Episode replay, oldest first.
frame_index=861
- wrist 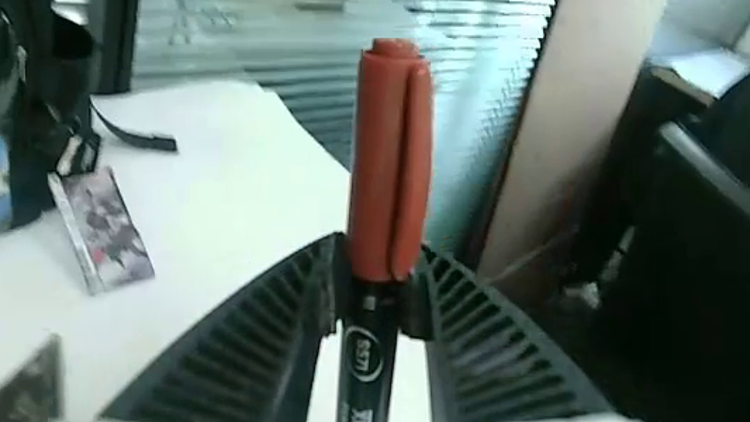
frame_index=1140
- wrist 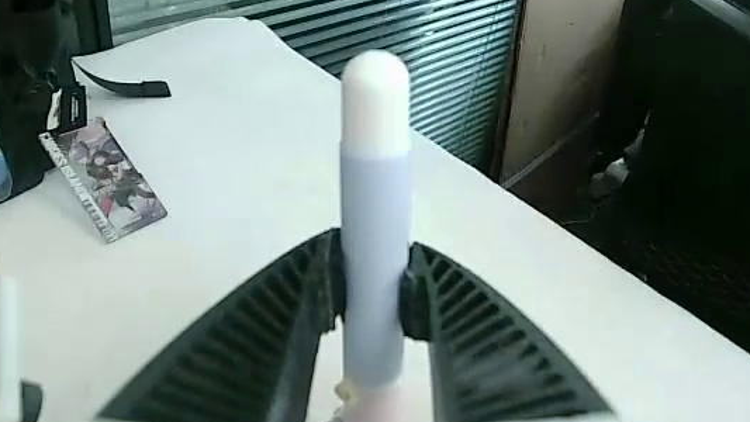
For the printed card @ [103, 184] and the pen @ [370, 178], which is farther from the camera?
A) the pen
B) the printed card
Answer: B
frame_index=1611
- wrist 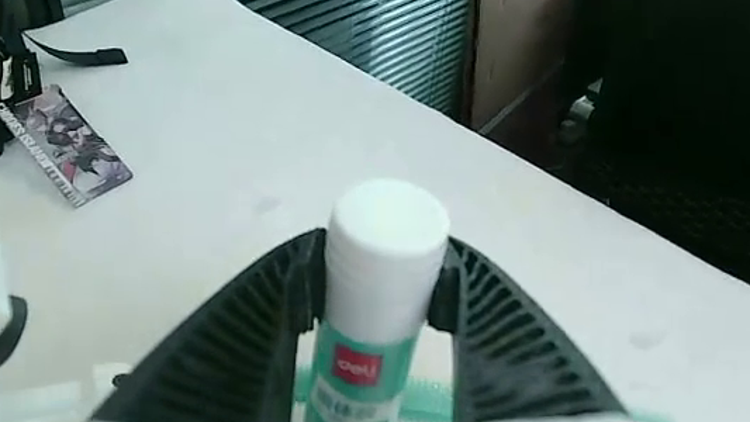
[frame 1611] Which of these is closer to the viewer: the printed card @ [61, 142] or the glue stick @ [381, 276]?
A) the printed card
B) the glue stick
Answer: B
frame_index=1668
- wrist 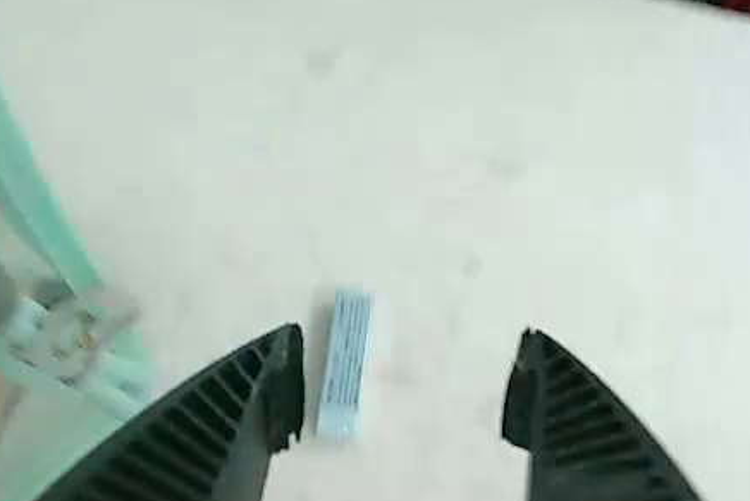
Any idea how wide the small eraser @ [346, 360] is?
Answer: 1.8 centimeters
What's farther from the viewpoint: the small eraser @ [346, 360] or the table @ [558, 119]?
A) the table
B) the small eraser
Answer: A
